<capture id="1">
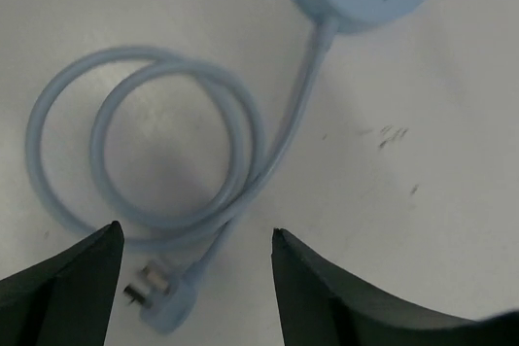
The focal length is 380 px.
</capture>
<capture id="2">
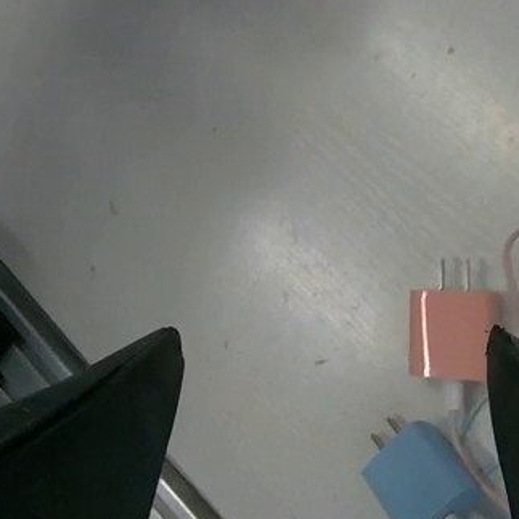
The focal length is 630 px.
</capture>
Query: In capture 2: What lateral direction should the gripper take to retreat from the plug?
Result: left
